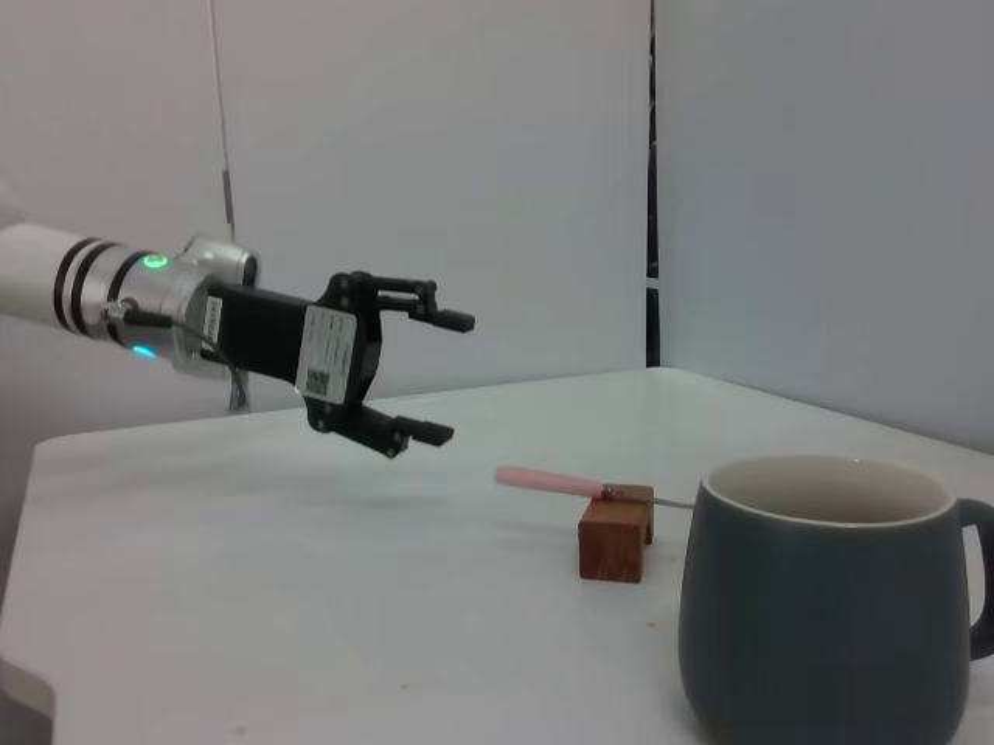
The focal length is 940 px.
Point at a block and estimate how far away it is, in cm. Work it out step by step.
Position in the image: (615, 528)
Opposite edges: (611, 579), (618, 502)
Size in the image = √((618 - 611)² + (579 - 502)²) = 77 px
Physical size ≈ 3.8 cm
Distance = focal length · physical size / size in the image = 940 · 3.8 / 77 = 46.4 cm
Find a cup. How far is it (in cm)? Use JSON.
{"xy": [827, 635], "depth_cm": 27.8}
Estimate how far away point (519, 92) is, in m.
0.871
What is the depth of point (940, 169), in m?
0.657
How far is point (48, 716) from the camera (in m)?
0.364
